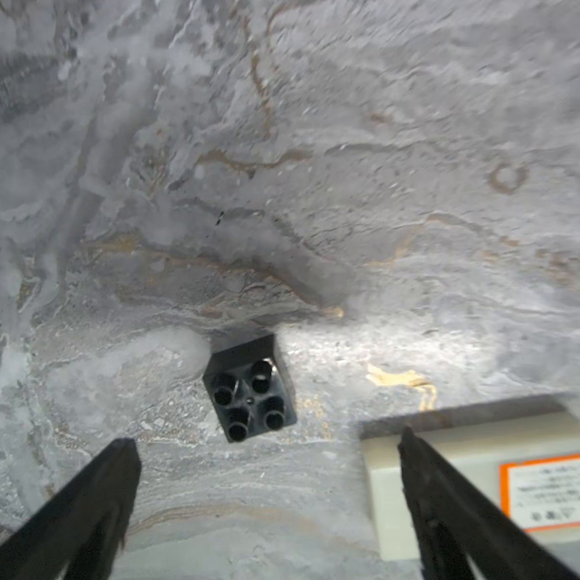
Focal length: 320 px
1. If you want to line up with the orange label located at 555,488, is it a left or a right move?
Confirmed: right.
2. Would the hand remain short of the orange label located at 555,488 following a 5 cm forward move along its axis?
no
